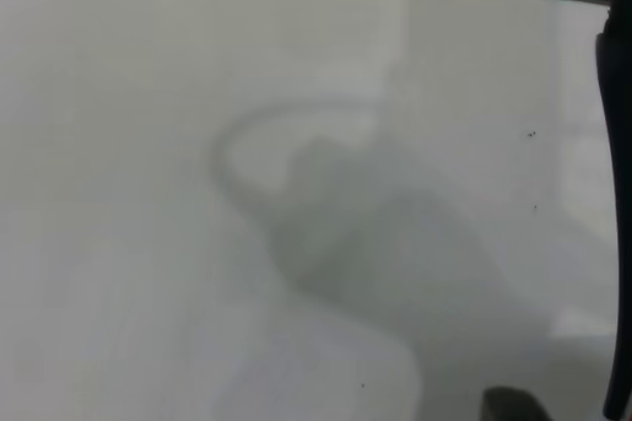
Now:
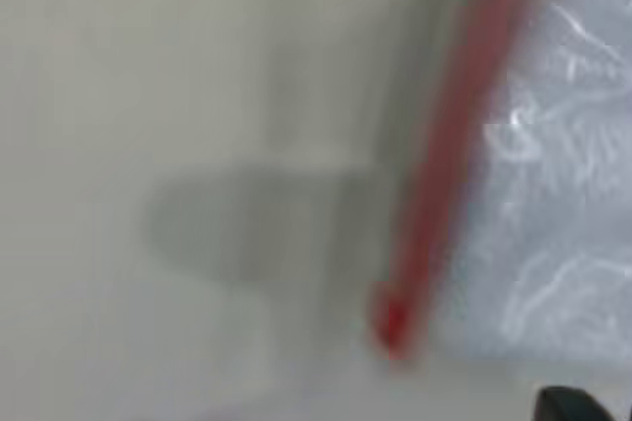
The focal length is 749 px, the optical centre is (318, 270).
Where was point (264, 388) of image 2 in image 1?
out of view
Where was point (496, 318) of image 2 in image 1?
out of view
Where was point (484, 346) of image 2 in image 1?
out of view
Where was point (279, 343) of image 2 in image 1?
out of view
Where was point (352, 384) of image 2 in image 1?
out of view
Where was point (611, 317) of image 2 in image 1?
out of view
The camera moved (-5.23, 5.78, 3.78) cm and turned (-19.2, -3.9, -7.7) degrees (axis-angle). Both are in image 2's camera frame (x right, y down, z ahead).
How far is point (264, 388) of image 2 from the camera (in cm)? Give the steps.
Same point in image 1: out of view, so can't triangulate
Estimated depth ≈ 21.8 cm
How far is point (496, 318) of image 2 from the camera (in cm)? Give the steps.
Same point in image 1: out of view, so can't triangulate
Estimated depth ≈ 22.0 cm
